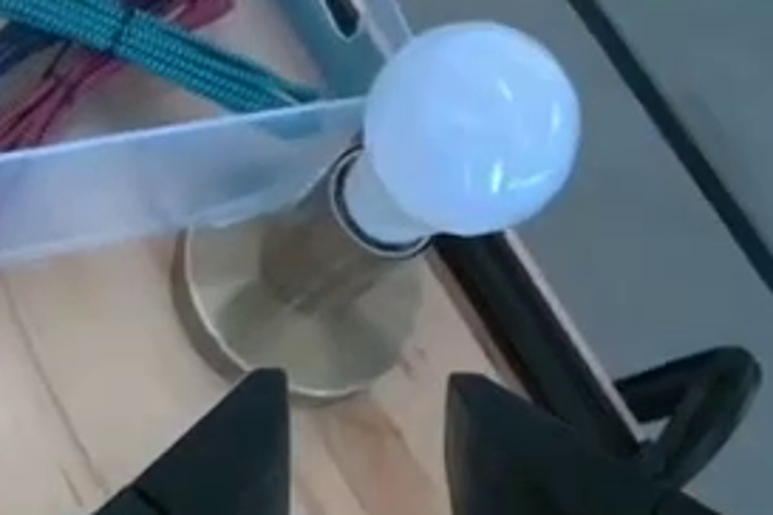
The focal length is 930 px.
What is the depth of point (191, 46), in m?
0.329
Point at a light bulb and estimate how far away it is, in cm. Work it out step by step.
Pixel: (471, 120)
Opposite edges: (363, 134), (579, 134)
Span in the image = 579 - 363 = 216 px
Real span ≈ 5.7 cm
Distance from the camera = focal length × real span / span in the image = 930 × 5.7 / 216 = 24.5 cm
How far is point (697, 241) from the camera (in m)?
1.786
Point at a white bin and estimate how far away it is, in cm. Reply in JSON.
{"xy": [162, 165], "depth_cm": 27.4}
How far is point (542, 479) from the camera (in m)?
0.076
